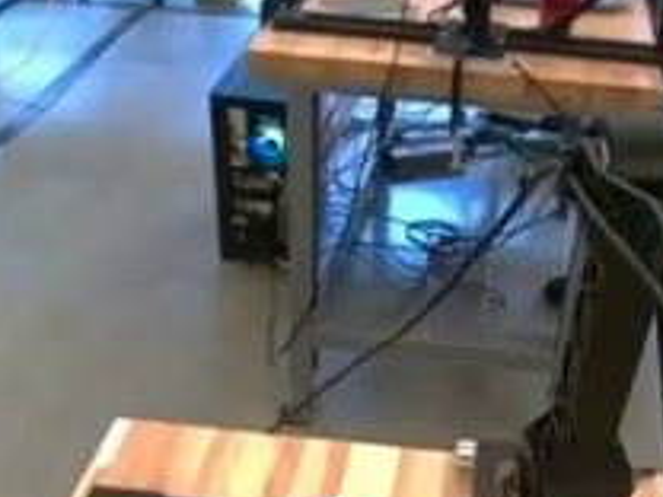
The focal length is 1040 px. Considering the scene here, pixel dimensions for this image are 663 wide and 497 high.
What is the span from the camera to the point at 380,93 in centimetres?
202.1

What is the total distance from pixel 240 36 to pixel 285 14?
9.212 feet

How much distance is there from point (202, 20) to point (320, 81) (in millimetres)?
3353

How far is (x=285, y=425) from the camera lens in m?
2.423

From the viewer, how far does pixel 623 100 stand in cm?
190.6

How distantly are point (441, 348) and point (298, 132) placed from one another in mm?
746

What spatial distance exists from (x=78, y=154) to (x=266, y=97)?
111.7cm

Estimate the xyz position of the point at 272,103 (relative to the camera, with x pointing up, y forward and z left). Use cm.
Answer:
(39.3, 293.6, 15.4)

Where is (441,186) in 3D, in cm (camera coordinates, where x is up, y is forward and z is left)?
(19.0, 327.3, -35.2)

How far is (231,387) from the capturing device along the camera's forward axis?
101.04 inches

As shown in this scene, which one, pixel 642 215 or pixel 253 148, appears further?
pixel 253 148

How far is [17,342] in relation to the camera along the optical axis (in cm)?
274.1

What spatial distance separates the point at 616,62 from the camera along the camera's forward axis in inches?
79.09

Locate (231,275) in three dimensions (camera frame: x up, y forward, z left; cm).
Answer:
(-8.5, 305.6, 28.5)

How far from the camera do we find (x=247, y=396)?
2526mm

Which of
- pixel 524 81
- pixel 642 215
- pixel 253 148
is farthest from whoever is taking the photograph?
pixel 253 148

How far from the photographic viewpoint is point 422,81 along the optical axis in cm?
199.7

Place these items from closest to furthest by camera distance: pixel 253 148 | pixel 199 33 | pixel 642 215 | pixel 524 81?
pixel 642 215
pixel 524 81
pixel 253 148
pixel 199 33

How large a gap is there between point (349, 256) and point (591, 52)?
42.64 inches

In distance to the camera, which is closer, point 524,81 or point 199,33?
point 524,81

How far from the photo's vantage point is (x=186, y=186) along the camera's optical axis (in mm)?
3582

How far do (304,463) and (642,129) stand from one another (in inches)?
19.81

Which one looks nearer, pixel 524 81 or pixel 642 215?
pixel 642 215
